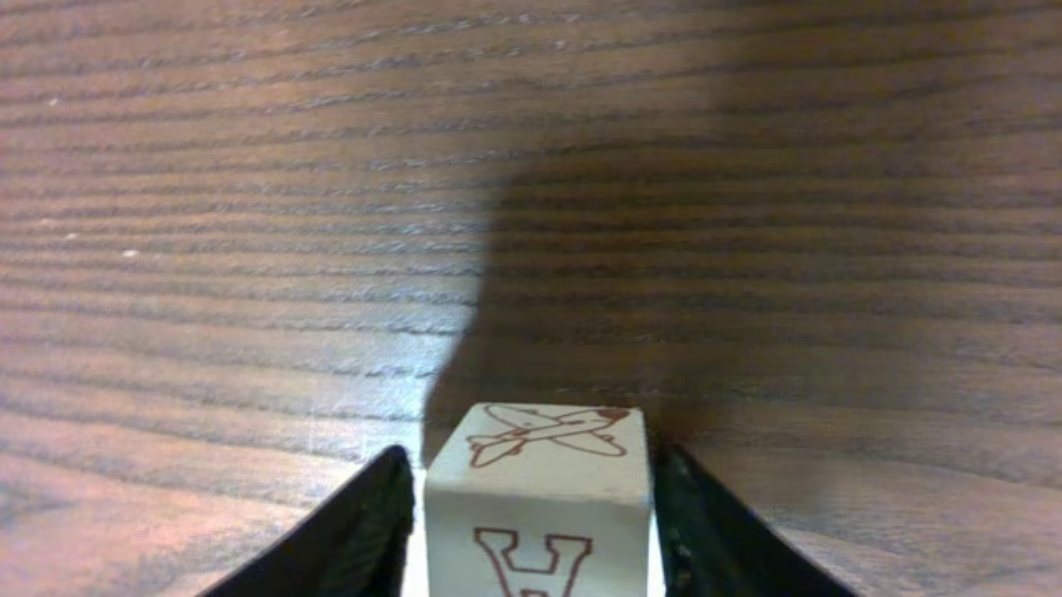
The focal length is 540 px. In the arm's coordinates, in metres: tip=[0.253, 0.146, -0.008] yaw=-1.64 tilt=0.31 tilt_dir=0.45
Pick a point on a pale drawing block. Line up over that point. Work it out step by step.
Pale drawing block: pixel (536, 488)
Spot straight below the gripper: (525, 493)
Error right in the picture ≈ 0.006 m
Error up in the picture ≈ 0.013 m
Picture right, in the arm's axes = (cos(yaw), sin(yaw)) = (cos(-1.64), sin(-1.64)) = (-0.069, -0.998)
Picture up, in the arm's axes = (-sin(yaw), cos(yaw)) = (0.998, -0.069)
Move = error right * picture right + error up * picture up = 0.006 * (-0.069, -0.998) + 0.013 * (0.998, -0.069) = (0.013, -0.007) m
Target = tip + move = (0.253, 0.146) + (0.013, -0.007) = (0.266, 0.139) m
Distance to move = sqrt(0.013^2 + (-0.007)^2) = 0.015 m
Already lined up (within 0.02 m)? 0.015 < 0.02, so yes
